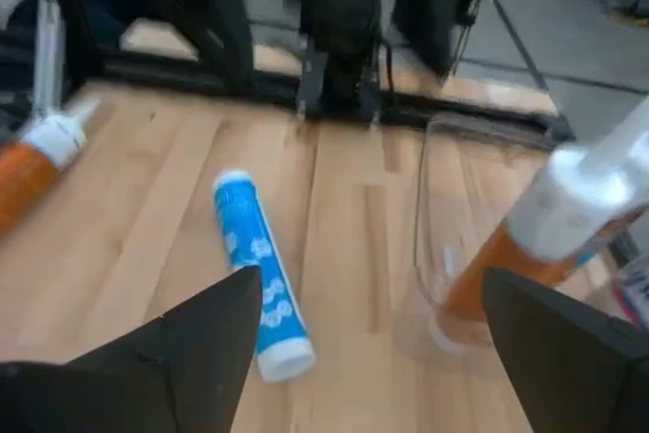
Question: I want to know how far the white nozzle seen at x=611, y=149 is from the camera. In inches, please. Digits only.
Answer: 8.5

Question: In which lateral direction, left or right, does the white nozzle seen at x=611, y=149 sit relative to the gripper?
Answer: right

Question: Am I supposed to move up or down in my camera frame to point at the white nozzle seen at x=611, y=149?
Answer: up

